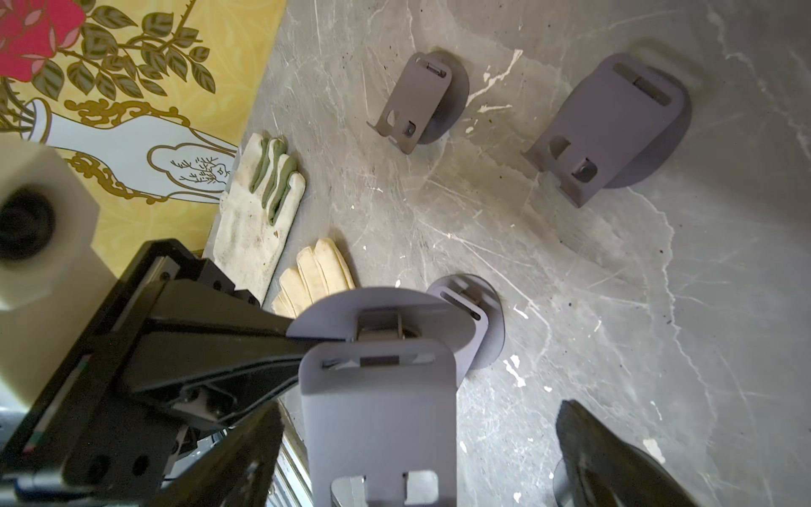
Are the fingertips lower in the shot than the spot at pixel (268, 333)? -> Yes
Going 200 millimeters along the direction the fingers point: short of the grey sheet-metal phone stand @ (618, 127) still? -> No
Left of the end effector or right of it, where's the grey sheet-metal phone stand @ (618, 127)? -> right
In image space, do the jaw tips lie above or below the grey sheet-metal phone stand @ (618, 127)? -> Below
